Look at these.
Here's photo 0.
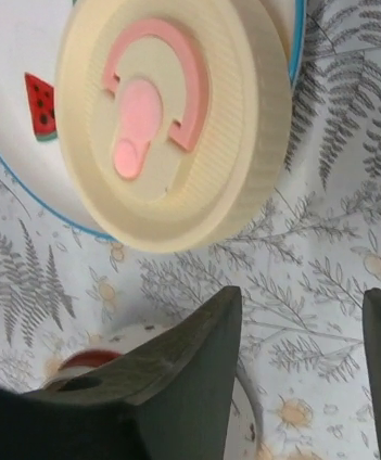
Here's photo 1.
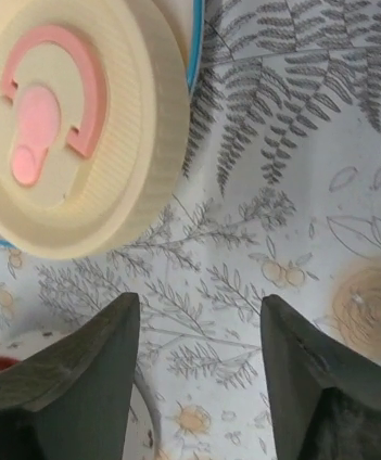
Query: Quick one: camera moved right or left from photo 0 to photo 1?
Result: Right
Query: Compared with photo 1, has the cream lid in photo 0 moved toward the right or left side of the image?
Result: Right
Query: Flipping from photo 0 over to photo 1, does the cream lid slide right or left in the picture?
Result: Left
